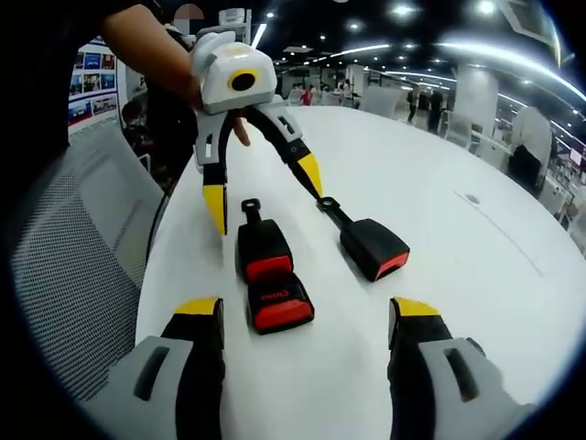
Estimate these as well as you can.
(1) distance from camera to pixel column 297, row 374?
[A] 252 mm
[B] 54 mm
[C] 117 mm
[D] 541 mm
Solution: [C] 117 mm
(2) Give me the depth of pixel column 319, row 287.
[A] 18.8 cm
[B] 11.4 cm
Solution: [A] 18.8 cm
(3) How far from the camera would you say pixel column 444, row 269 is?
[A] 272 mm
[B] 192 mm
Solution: [B] 192 mm
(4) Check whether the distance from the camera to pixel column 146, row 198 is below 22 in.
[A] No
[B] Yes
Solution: [B] Yes
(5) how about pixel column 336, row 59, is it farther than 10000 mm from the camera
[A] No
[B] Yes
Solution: [A] No
